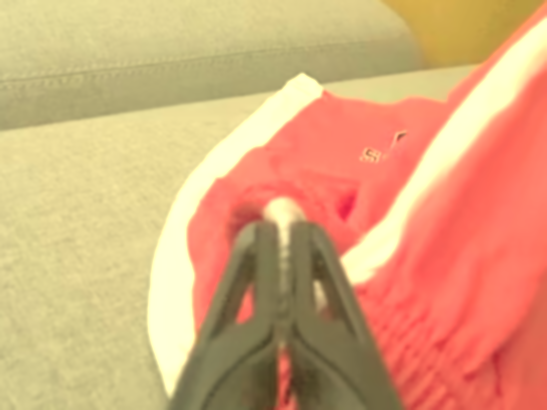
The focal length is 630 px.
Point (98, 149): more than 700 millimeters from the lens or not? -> No
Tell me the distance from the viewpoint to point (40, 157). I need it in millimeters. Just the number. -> 300
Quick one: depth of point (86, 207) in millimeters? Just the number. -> 271
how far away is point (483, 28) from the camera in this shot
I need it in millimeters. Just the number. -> 700
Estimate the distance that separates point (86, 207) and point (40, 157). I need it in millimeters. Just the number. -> 48
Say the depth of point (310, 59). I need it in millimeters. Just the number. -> 600
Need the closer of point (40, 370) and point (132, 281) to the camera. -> point (40, 370)
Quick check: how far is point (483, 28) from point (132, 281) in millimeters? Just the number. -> 592
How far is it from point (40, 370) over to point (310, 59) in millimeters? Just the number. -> 458
